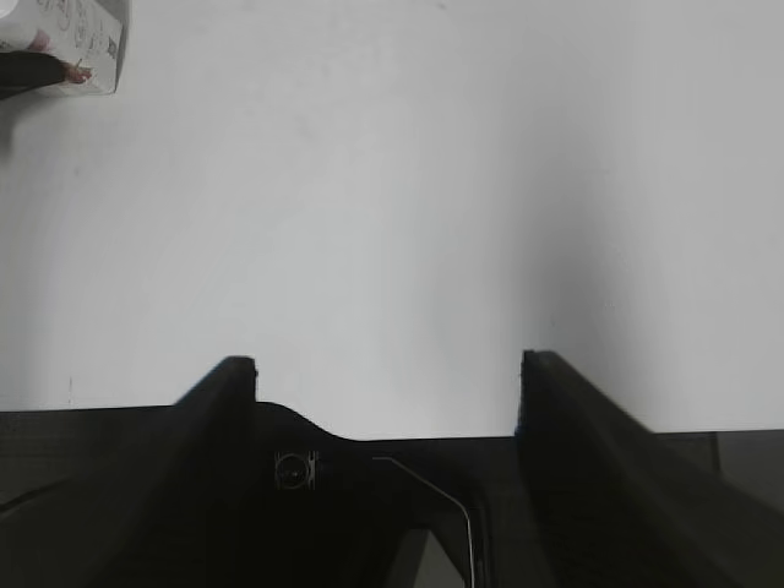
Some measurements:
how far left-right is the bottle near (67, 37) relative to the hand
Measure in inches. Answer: 7.3 left
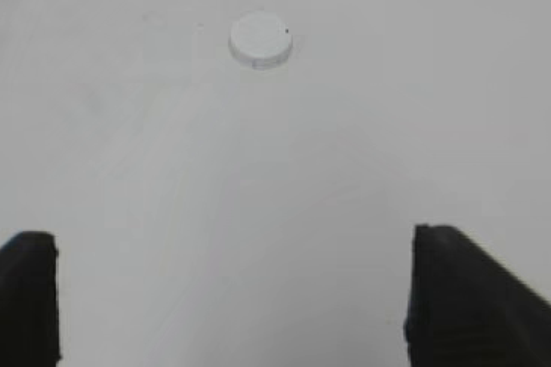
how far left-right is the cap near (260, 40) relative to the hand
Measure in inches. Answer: 0.8 right
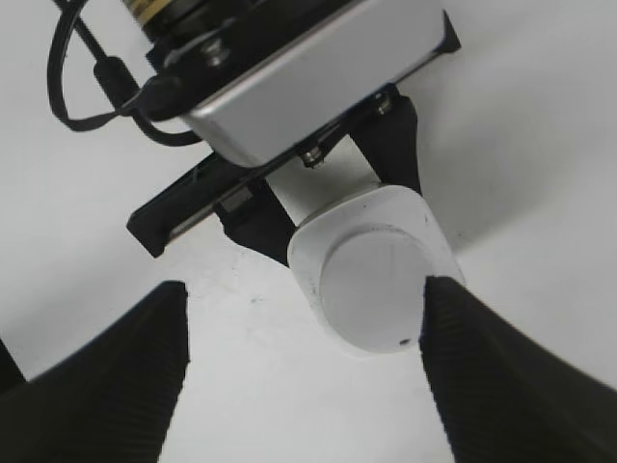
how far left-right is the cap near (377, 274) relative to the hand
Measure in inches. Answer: 0.9 right
